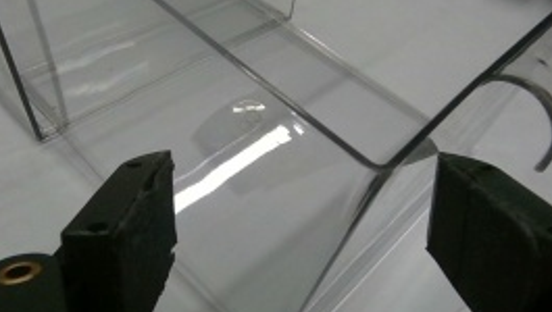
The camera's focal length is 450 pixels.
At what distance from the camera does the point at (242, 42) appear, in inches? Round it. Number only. 10
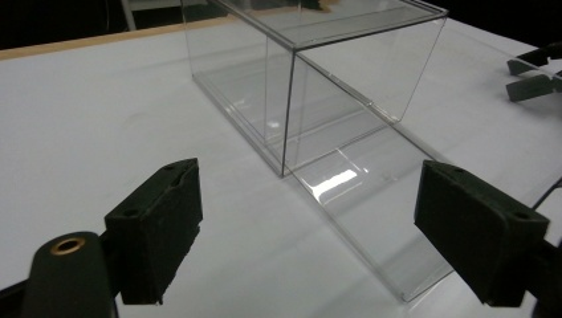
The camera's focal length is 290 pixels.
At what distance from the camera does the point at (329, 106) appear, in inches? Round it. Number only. 11
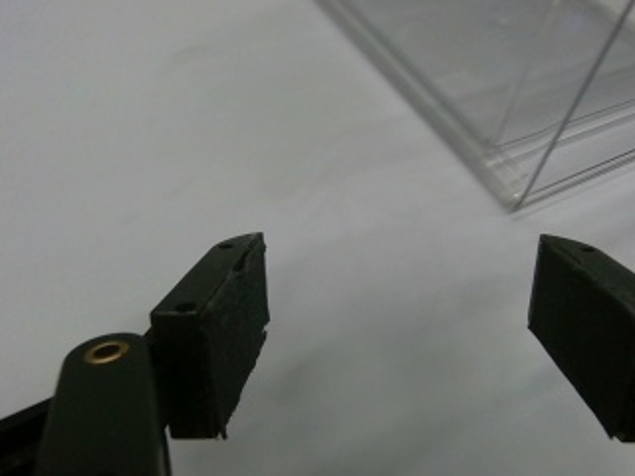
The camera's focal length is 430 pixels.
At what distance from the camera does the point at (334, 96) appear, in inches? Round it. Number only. 8
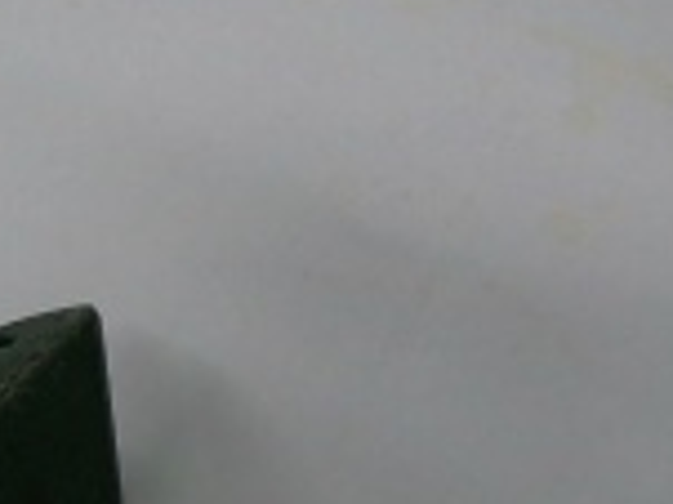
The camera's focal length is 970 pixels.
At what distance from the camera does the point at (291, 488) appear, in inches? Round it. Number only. 4
